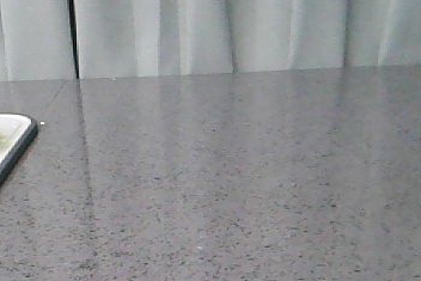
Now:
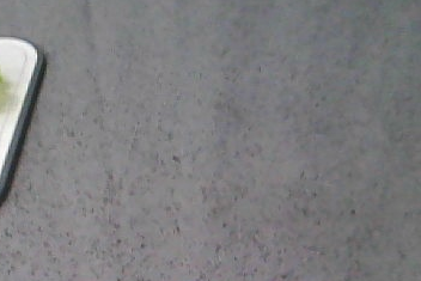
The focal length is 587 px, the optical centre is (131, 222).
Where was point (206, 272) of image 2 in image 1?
[186, 245]
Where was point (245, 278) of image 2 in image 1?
[227, 248]
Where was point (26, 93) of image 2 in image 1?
[17, 141]
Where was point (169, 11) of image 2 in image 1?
[154, 102]
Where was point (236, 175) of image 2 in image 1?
[216, 186]
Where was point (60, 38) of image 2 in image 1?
[53, 117]
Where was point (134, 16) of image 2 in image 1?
[122, 105]
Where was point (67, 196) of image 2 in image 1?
[48, 202]
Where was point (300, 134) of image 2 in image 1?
[278, 162]
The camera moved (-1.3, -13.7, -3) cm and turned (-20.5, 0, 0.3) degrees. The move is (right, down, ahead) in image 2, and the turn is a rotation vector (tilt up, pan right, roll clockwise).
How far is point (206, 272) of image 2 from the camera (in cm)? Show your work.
Match in image 1: (186, 245)
Lens distortion: small
Without the rotation = (186, 245) rotated by (20.5, 0, -0.3) degrees = (188, 28)
Shift in y = 28 - 272 = -244 px
Pixels from centre = 28 - 222 = -194 px
Depth = (focal length * move down - pixels from centre * move ahead) / shift = (587 * (-13.7) - (-194) * (-3)) / (-244) = (-8041.9 - 582) / (-244) = -8623.9 / (-244) = 35.3 cm
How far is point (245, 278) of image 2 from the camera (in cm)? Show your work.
Match in image 1: (227, 248)
Lens distortion: small
Without the rotation = (227, 248) rotated by (20.5, 0, -0.3) degrees = (231, 31)
Shift in y = 31 - 278 = -247 px
Pixels from centre = 31 - 222 = -191 px
Depth = (focal length * move down - pixels from centre * move ahead) / shift = (587 * (-13.7) - (-191) * (-3)) / (-247) = (-8041.9 - 573) / (-247) = -8614.9 / (-247) = 34.9 cm
